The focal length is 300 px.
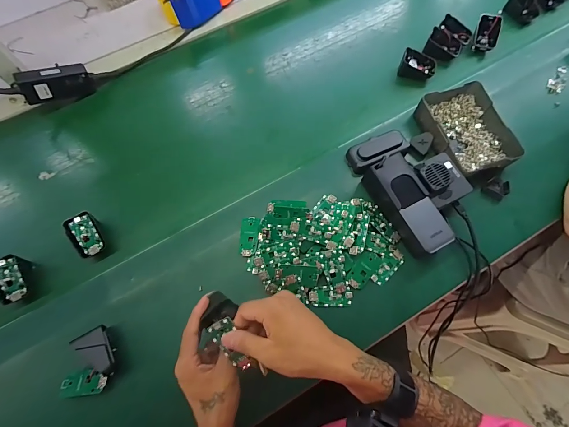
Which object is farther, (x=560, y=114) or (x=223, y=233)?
(x=560, y=114)

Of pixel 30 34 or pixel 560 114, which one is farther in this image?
pixel 30 34

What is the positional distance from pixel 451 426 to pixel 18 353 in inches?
23.71

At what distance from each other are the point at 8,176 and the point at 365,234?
735 mm

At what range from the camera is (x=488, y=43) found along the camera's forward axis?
2.012 ft

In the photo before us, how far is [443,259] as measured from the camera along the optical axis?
47.6 cm

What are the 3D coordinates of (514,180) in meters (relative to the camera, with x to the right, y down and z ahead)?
(0.395, -0.057, 0.515)

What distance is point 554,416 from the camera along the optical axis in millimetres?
1003

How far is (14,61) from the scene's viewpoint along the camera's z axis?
21.11 inches

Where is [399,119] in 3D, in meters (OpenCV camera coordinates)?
(0.221, -0.180, 0.575)

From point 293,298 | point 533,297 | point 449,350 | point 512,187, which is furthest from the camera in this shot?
point 449,350

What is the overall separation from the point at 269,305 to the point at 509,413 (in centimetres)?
121.4

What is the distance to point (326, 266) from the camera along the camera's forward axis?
1.500ft

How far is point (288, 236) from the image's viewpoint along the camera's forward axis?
0.468 metres

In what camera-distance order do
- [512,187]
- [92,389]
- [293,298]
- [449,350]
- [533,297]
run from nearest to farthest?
[293,298] < [92,389] < [512,187] < [533,297] < [449,350]

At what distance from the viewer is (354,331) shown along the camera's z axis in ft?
1.437

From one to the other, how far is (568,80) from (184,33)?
0.797 meters

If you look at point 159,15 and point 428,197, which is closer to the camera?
point 428,197

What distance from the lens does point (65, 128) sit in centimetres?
61.2

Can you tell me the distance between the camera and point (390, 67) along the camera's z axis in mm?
619

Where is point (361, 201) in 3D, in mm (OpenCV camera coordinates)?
(129, -21, 502)

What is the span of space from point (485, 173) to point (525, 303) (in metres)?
0.356

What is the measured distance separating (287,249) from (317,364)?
18.7cm
